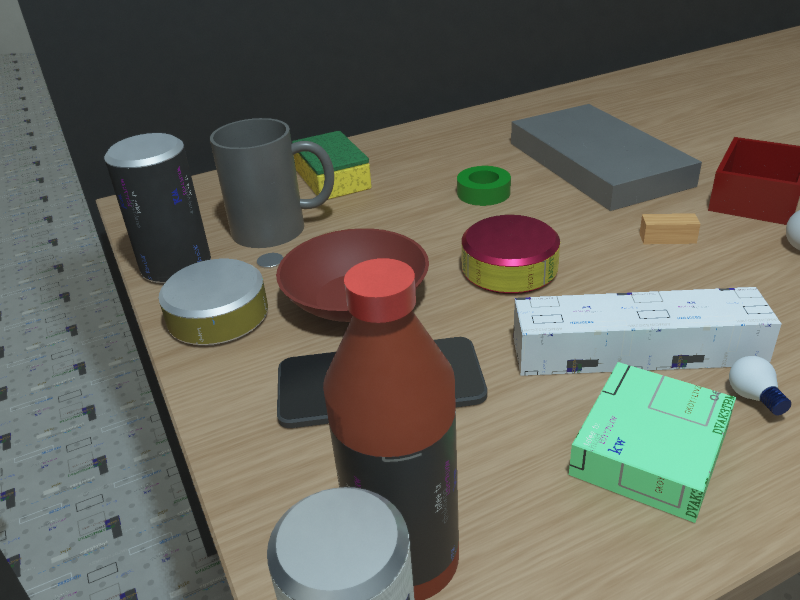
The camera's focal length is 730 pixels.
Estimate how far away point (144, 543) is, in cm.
128.7
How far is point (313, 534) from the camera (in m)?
0.27
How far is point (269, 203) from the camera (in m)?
0.69
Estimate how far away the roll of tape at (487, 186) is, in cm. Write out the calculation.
Physical size ≈ 5.4 cm
Opposite edges: (457, 186), (510, 186)
Size in the image = 510 - 457 = 53 px
Distance from the camera = focal length * physical size / size in the image = 730 * 5.4 / 53 = 74.4 cm
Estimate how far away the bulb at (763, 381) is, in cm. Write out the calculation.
Physical size ≈ 2.5 cm
Opposite edges: (753, 399), (772, 366)
Size in the image = sqrt((772 - 753)^2 + (399 - 366)^2) = 38 px
Distance from the camera = focal length * physical size / size in the image = 730 * 2.5 / 38 = 48.0 cm
